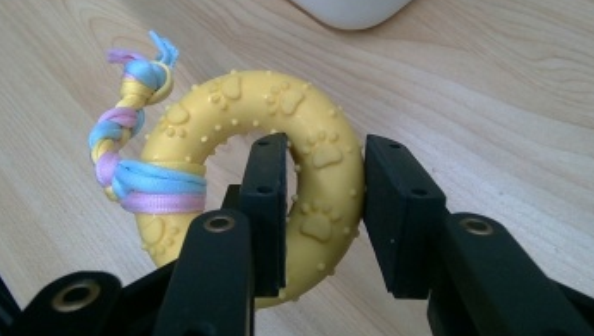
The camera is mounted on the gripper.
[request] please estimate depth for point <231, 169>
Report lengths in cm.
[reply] 21.5 cm
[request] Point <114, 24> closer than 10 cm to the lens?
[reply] no
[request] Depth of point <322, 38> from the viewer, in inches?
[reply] 9.1 in
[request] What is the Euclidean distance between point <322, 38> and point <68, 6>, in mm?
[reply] 200 mm
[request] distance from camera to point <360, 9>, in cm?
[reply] 20.4 cm
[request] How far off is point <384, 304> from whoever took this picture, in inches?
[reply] 7.0 in
